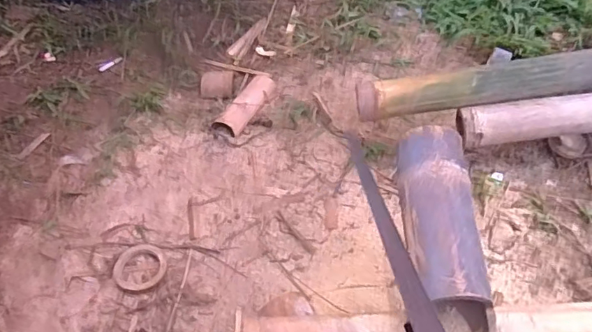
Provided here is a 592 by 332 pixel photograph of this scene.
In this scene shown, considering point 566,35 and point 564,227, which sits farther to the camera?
point 566,35

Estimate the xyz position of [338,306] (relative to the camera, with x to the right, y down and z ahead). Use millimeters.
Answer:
(66, 220, 786)

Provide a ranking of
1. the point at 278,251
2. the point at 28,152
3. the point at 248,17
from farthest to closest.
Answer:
the point at 248,17 → the point at 28,152 → the point at 278,251

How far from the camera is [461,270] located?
601mm

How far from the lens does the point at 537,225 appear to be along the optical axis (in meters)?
0.885

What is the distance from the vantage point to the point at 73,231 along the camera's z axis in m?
0.879

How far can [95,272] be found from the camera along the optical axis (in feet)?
2.715

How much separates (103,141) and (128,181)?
0.413 ft

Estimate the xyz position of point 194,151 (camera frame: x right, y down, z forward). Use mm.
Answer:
(-207, -31, 1024)

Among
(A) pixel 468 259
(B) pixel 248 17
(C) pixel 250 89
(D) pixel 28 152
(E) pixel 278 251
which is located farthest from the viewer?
(B) pixel 248 17

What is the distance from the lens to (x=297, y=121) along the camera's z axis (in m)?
1.067

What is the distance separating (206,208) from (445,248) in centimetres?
46.1

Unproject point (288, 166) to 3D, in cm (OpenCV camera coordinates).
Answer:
(-1.4, 0.1, 99.0)

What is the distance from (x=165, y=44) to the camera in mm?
1227

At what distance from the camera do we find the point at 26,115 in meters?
1.071

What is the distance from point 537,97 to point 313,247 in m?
0.491

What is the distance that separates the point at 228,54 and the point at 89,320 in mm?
692

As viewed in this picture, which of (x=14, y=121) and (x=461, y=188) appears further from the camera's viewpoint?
(x=14, y=121)

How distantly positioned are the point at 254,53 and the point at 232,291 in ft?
2.083

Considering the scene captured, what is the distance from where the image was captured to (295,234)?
880mm

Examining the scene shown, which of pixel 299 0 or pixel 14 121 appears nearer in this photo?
pixel 14 121

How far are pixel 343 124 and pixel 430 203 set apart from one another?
0.437m

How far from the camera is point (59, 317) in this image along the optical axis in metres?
0.781
